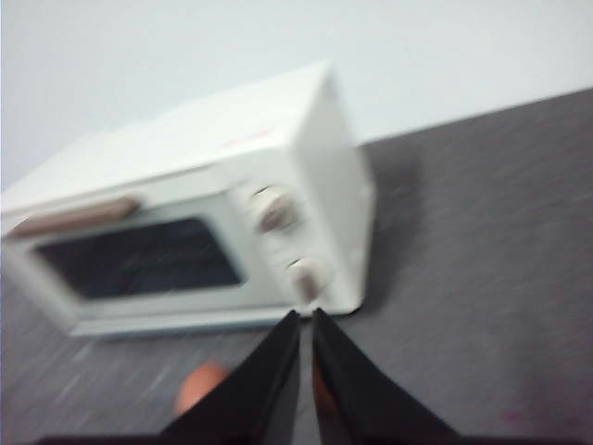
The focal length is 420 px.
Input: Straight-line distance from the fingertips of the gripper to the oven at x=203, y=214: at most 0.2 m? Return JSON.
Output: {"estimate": false}
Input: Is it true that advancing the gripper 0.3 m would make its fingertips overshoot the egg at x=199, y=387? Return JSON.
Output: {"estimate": true}
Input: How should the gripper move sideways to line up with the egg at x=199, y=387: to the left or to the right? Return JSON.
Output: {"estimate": "left"}
